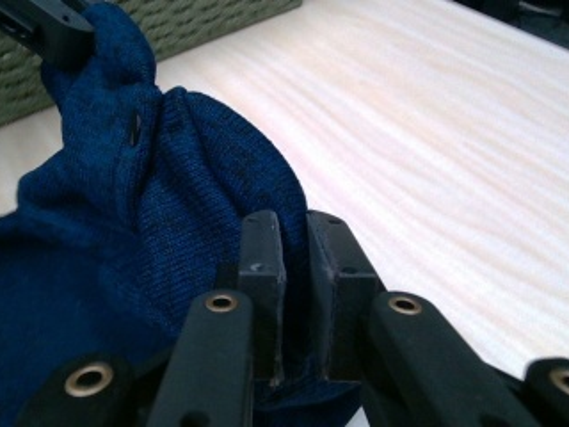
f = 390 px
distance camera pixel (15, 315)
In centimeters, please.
Maybe 18.8 centimeters.
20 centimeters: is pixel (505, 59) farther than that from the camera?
yes
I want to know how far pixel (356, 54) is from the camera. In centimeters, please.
I'd say 36.0 centimeters.
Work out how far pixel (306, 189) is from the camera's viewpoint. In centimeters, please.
I'd say 26.1 centimeters.
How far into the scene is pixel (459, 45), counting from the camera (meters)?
0.376 meters from the camera.
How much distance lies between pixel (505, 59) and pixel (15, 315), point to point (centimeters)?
I'd say 42.5 centimeters.
